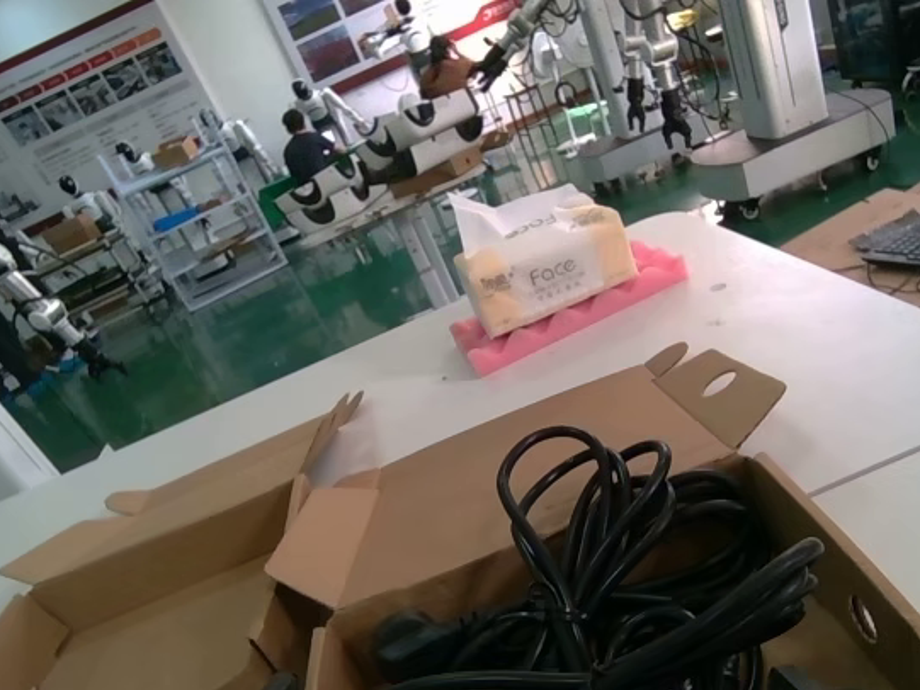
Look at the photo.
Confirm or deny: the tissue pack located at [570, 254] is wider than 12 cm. No
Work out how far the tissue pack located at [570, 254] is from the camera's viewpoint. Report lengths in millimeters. About 623 mm.
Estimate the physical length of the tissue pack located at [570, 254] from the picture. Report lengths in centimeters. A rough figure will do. Somewhere around 16 cm.
